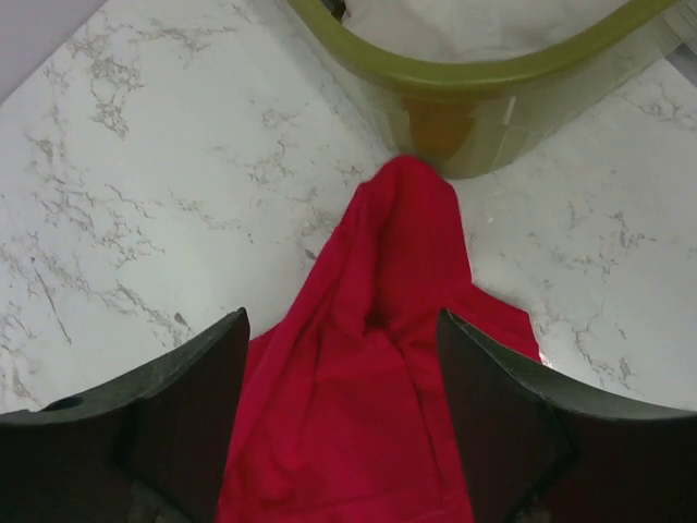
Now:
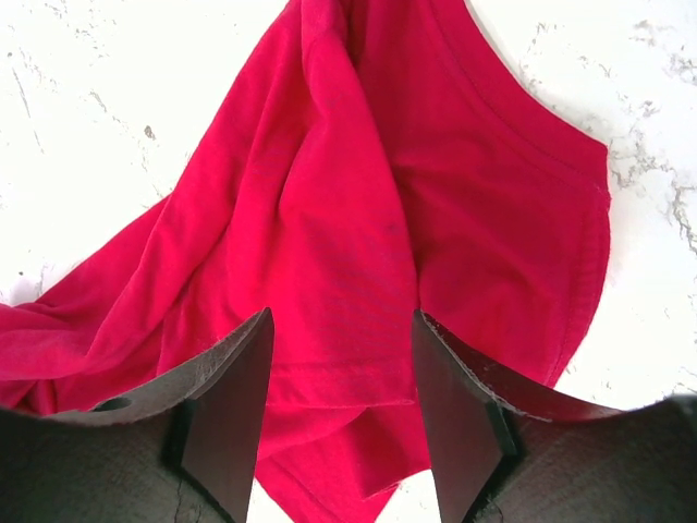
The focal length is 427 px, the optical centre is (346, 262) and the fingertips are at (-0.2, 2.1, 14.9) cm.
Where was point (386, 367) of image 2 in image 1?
[417, 489]
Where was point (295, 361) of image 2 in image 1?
[341, 497]
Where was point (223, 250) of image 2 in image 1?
[266, 415]
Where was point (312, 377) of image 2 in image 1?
[358, 509]
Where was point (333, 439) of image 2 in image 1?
out of view
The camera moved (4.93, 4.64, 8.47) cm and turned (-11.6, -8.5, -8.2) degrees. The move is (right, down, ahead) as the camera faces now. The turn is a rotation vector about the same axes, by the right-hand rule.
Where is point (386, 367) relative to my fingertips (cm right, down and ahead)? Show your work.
Match in image 1: (417, 489)
Lens distortion: small
With the camera's turn undone = (417, 489) rotated by (11.6, 8.5, 8.2) degrees = (449, 404)
Disparity in x = 449 - 386 = 63 px
Pixels from centre = 449 - 346 = 103 px
Depth = (focal length · move right - pixels from centre · move ahead) / disparity = (427 · 4.93 - 103 · 8.47) / 63 = (2105.11 - 872.41) / 63 = 1232.7 / 63 = 19.6 cm
Right of the camera = (x - centre x) · depth / focal length = (386 - 346) · 19.6 / 427 = 1.8 cm
Down from the camera = (y - centre y) · depth / focal length = (367 - 262) · 19.6 / 427 = 4.8 cm
Offset = (right, down, depth) - fingertips = (1.8, 4.8, 19.6) - (-0.2, 2.1, 14.9) = (2.0, 2.7, 4.7) cm
Between the fingers? no
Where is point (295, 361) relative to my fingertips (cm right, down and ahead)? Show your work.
Match in image 1: (341, 497)
Lens distortion: small
With the camera's turn undone = (341, 497) rotated by (11.6, 8.5, 8.2) degrees = (377, 397)
Disparity in x = 377 - 295 = 82 px
Pixels from centre = 377 - 346 = 31 px
Depth = (focal length · move right - pixels from centre · move ahead) / disparity = (427 · 4.93 - 31 · 8.47) / 82 = (2105.11 - 262.57) / 82 = 1842.54 / 82 = 22.5 cm
Right of the camera = (x - centre x) · depth / focal length = (295 - 346) · 22.5 / 427 = -2.7 cm
Down from the camera = (y - centre y) · depth / focal length = (361 - 262) · 22.5 / 427 = 5.2 cm
Offset = (right, down, depth) - fingertips = (-2.7, 5.2, 22.5) - (-0.2, 2.1, 14.9) = (-2.5, 3.1, 7.6) cm
Between the fingers? no
